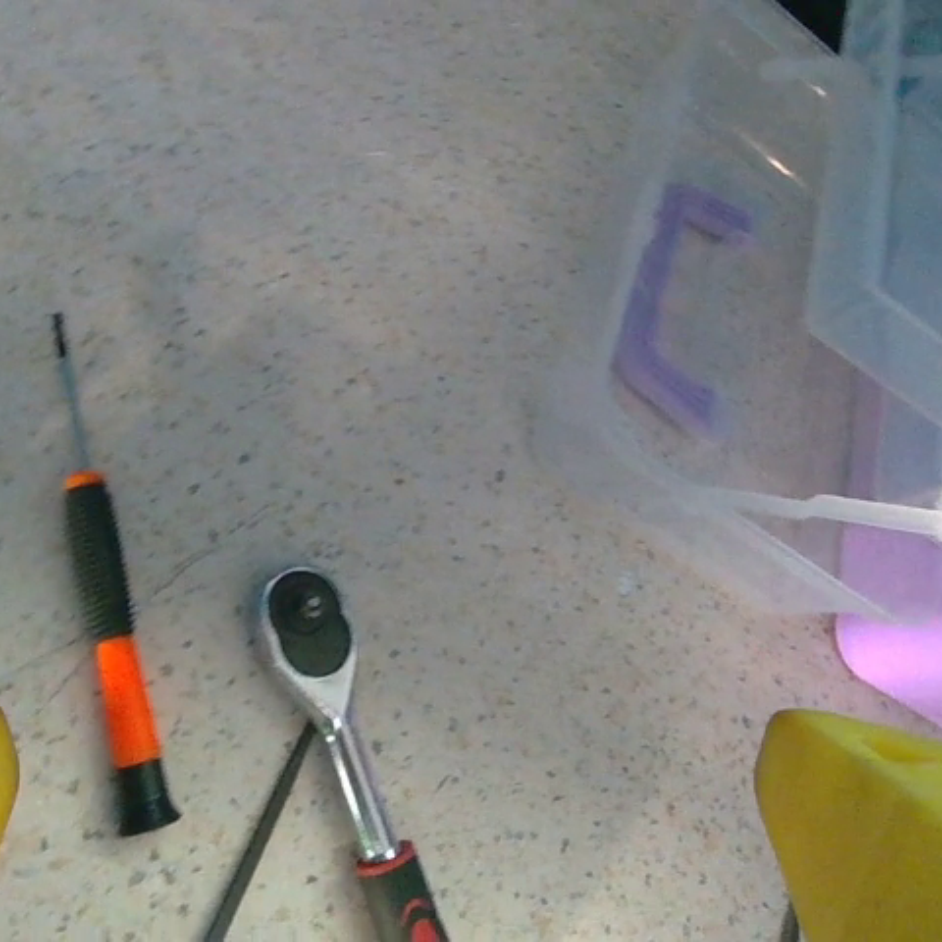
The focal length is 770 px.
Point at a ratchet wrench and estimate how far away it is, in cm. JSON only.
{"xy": [305, 638], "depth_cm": 21.6}
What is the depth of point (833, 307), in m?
0.194
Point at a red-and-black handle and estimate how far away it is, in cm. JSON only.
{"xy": [397, 893], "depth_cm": 20.3}
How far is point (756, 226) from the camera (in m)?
0.391
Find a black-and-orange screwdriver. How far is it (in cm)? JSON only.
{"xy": [144, 803], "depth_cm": 18.9}
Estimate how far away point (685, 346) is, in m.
0.342
